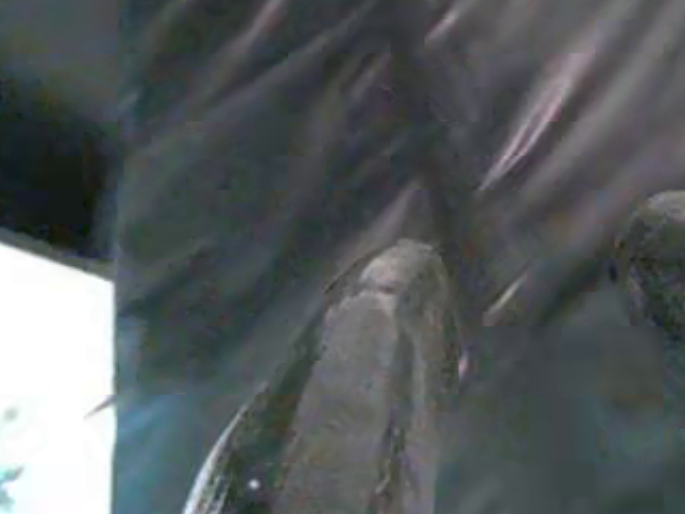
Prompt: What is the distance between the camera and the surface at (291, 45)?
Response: About 310 millimeters.

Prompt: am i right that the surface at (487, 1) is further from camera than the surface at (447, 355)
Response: Yes.

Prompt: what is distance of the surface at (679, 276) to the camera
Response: About 85 millimeters.

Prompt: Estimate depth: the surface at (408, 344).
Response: About 76 millimeters.

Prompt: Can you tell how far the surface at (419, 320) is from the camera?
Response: About 81 millimeters.

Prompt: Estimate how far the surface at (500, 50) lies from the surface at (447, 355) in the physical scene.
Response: About 170 millimeters.

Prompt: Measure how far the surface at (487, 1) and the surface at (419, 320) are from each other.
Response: About 192 millimeters.

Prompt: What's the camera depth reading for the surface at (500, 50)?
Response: About 242 millimeters.

